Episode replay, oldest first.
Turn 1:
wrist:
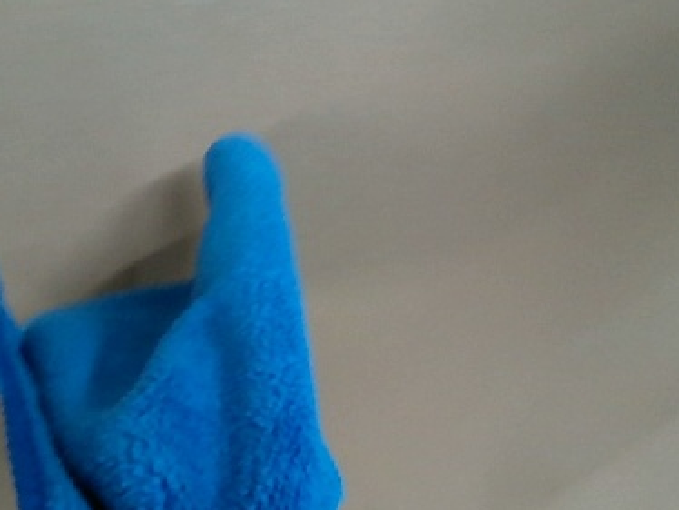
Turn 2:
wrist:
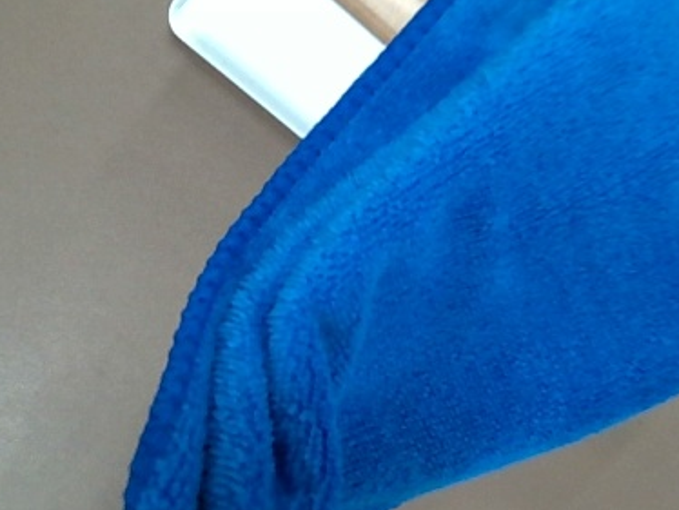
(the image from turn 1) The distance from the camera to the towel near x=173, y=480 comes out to 4.5 in.
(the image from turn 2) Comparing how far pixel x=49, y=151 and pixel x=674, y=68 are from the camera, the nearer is pixel x=674, y=68.
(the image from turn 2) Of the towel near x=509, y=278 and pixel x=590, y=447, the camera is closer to the towel near x=509, y=278.
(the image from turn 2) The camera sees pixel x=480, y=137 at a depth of 5.5 in.
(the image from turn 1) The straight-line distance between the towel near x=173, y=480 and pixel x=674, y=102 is 20.4 in.
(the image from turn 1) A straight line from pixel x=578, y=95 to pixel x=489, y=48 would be 3.2 in long.
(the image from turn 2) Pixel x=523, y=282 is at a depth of 5.7 in.
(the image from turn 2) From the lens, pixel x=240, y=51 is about 11.1 in away.
